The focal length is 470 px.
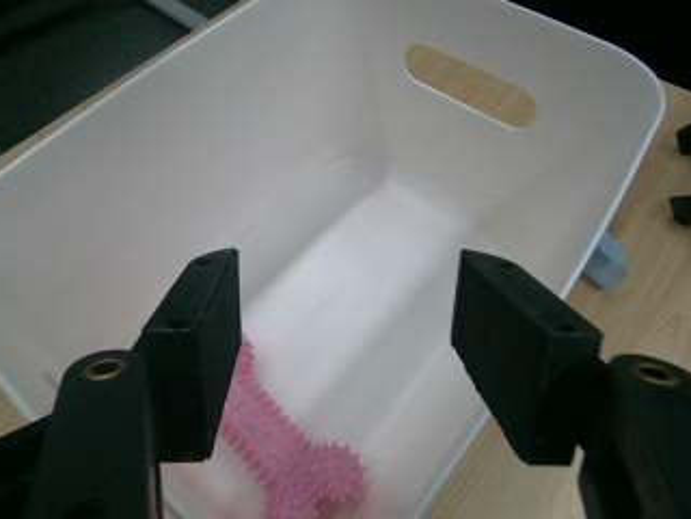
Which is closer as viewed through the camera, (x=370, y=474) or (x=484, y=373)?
(x=484, y=373)

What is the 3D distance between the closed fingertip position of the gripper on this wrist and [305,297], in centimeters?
18.7

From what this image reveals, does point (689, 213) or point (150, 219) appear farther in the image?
point (689, 213)

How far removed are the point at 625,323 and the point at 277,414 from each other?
230 millimetres

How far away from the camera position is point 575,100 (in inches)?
9.34

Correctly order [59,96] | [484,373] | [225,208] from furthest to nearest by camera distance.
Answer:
[59,96], [225,208], [484,373]

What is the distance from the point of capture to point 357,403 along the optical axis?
26.6 cm

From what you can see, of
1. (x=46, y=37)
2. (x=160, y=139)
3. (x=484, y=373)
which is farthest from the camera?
(x=46, y=37)

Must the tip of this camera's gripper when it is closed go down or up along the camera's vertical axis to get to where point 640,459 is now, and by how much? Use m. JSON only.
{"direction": "down", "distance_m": 0.017}

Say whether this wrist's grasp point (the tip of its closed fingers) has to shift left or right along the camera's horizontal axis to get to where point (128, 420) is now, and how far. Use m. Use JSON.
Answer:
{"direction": "left", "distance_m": 0.027}

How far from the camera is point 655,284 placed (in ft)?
1.092

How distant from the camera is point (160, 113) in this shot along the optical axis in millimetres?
212

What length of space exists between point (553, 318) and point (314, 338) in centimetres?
21.7

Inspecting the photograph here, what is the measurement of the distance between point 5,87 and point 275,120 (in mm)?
1432

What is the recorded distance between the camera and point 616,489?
67 mm

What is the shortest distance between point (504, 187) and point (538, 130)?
4.4cm

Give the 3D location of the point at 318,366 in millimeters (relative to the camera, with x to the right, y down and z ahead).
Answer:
(-16, 63, 275)

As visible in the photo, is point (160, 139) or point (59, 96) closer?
point (160, 139)

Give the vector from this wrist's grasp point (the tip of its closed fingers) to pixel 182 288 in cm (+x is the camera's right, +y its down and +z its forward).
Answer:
(-2.9, -0.1, -3.1)

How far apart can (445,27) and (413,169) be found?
0.102 metres

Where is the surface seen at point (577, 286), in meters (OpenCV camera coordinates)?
(0.154, 0.018, 0.328)

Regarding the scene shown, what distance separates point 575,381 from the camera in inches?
2.95

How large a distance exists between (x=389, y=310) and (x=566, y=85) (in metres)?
0.154

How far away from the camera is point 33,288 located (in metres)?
0.191

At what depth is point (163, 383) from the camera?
0.071 metres

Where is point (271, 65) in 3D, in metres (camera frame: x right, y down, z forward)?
(-0.043, -0.109, 0.261)

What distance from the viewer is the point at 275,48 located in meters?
0.257
